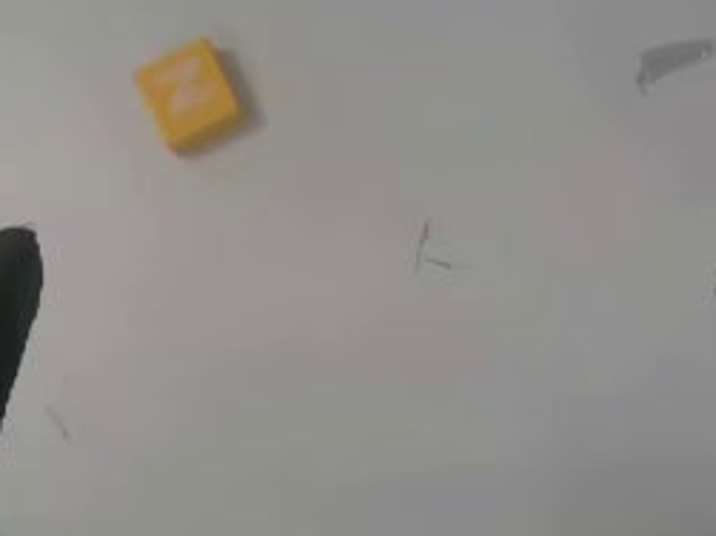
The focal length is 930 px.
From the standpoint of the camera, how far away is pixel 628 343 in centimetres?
32.1

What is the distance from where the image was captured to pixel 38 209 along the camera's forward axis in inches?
13.29

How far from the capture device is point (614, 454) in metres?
0.317

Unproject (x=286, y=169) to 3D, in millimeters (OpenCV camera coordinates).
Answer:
(-26, -35, 334)

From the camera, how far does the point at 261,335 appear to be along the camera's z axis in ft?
1.077

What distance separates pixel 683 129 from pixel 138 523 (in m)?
0.235

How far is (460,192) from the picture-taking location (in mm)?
329

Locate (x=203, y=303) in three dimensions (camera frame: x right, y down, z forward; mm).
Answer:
(-56, 13, 331)

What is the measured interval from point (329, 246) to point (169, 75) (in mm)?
82

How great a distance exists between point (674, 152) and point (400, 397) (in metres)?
0.127

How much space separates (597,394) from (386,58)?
0.139 m

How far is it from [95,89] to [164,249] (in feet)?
0.214

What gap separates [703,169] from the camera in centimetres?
32.5

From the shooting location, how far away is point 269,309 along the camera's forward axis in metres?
0.329

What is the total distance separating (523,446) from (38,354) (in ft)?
0.579

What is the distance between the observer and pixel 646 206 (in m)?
0.325

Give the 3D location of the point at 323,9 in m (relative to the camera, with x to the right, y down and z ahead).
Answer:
(-0.013, -0.093, 0.339)

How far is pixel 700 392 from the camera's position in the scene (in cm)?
31.8
